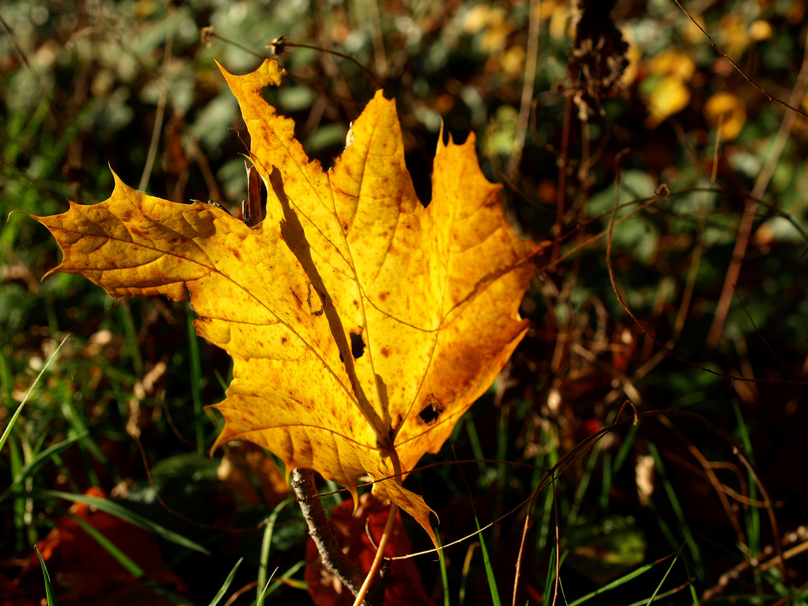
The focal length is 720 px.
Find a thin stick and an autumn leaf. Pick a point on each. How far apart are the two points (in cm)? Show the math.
Thin stick: at (158, 109), depth ≈ 28.9 cm
Autumn leaf: at (330, 290), depth ≈ 16.9 cm
Offset across the image ≈ 11.0 cm
Depth offset = 28.9 − 16.9 = 12.0 cm
Straight-line distance = √(offset across the image² + depth offset²) = √(11.0² + 12.0²) = 16.3 cm
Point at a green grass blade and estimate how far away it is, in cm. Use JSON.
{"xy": [126, 517], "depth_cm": 20.5}
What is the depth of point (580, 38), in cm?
20.7
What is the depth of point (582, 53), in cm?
20.8
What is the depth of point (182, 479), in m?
0.228
